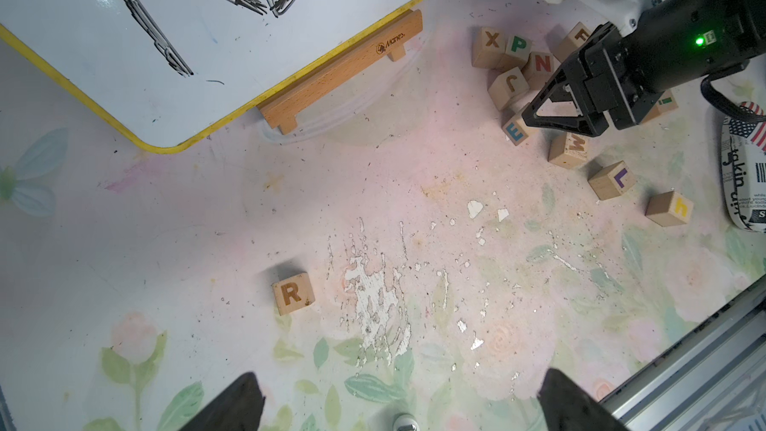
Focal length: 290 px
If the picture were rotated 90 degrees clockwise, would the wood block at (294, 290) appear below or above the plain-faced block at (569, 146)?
Above
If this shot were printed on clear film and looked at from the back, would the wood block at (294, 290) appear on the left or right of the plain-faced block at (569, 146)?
Right
